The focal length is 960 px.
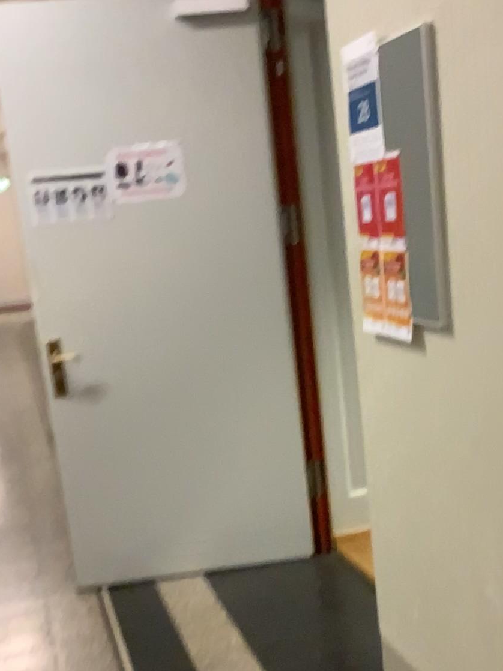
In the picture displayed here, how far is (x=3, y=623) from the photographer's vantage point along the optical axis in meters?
3.72

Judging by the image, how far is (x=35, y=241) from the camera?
394 cm

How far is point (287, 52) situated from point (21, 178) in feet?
3.84

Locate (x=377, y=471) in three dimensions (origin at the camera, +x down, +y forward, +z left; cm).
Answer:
(37, 260, -34)

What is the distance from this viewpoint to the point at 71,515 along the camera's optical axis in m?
4.08

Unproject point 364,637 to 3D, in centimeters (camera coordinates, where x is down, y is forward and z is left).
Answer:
(103, 322, -38)

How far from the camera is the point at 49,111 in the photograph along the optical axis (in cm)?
386

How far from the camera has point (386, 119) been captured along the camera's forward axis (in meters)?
2.18

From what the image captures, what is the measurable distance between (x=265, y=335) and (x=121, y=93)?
1.11m

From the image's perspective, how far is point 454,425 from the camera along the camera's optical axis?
2.08 m

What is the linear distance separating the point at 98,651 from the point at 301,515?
1120 millimetres

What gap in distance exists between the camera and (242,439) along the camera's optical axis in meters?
4.08

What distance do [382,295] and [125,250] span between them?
180 cm

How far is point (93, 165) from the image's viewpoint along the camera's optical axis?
3887mm

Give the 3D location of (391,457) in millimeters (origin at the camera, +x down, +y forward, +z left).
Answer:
(319, 2493, -366)

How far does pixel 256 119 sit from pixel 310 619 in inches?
76.9

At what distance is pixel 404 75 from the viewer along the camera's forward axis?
208 cm
